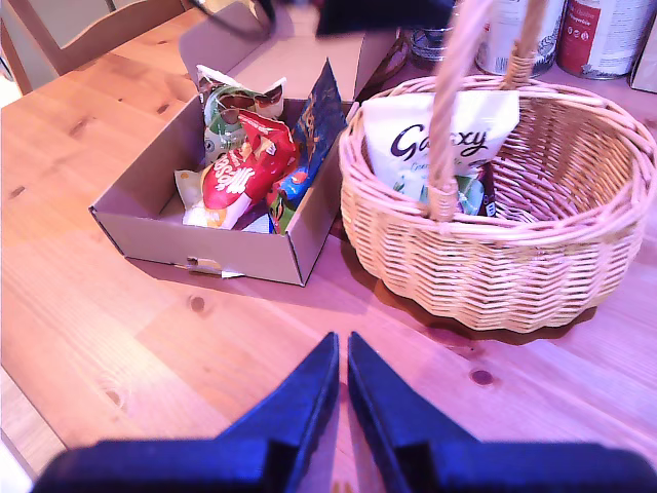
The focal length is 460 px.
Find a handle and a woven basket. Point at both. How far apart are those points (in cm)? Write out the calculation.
Handle: pixel (468, 17), depth ≈ 20.6 cm
Woven basket: pixel (524, 269), depth ≈ 29.0 cm
Difference across the image ≈ 12.9 cm
Depth difference = 29.0 - 20.6 = 8.4 cm
Distance = sqrt(difference across the image^2 + depth difference^2) = sqrt(12.9^2 + 8.4^2) = 15.4 cm
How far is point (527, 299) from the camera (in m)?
0.309
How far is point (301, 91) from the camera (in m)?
0.547
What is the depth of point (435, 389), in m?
0.337
